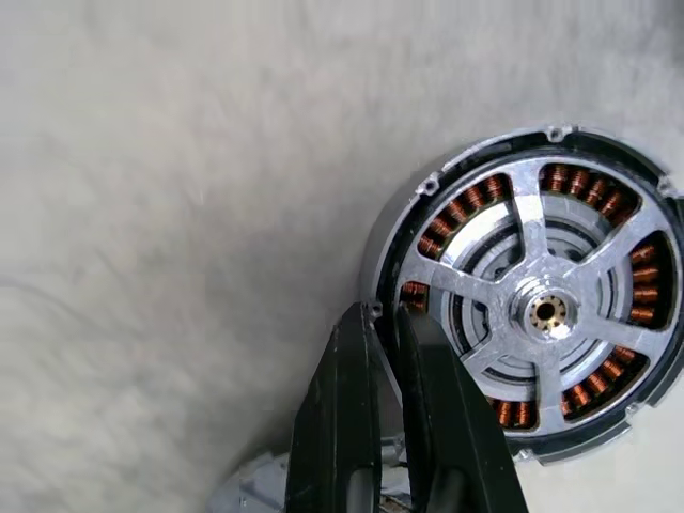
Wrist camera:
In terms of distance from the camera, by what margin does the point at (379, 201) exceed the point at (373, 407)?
roughly 55 mm
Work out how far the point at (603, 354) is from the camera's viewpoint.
roughly 107 mm
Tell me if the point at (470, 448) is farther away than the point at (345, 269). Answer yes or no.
no
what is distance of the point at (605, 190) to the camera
roughly 103 mm
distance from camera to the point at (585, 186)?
roughly 102 mm
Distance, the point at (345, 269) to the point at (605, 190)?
roughly 69 mm
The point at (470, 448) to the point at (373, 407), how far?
roughly 15 mm
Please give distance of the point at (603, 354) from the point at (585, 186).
roughly 43 mm
